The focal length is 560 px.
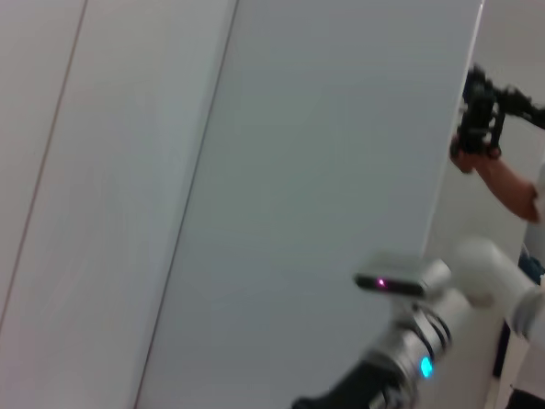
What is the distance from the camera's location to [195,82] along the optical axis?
86.5 centimetres

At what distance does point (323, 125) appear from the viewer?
89.8 centimetres

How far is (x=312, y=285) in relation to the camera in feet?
2.89

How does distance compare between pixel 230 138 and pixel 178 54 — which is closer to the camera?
pixel 178 54

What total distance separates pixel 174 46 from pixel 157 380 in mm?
525

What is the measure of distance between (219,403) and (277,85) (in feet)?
1.71

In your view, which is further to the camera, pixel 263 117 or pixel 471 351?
pixel 471 351

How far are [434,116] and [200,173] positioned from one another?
382 mm

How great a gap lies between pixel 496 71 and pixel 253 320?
1409mm

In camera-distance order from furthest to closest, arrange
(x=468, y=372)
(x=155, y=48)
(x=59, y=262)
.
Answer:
(x=468, y=372) → (x=155, y=48) → (x=59, y=262)

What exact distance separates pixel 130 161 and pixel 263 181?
0.823ft

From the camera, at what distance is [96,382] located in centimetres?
76.7

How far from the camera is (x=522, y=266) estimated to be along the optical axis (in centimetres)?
198.2

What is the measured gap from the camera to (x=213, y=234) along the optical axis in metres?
0.92

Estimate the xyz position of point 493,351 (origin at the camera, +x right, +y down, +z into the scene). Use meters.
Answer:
(0.701, 0.466, 1.803)

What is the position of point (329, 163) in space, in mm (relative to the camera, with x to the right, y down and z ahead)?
(91, -66, 892)

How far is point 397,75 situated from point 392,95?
1.22 inches

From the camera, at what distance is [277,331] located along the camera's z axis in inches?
34.90

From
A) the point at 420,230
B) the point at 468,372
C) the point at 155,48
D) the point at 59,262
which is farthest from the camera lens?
the point at 468,372

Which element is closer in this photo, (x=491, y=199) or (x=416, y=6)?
(x=416, y=6)

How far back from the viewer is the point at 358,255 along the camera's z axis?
34.38 inches

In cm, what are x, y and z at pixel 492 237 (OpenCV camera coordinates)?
(70.9, 10.7, 183.4)

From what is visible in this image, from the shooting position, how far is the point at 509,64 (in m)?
1.89
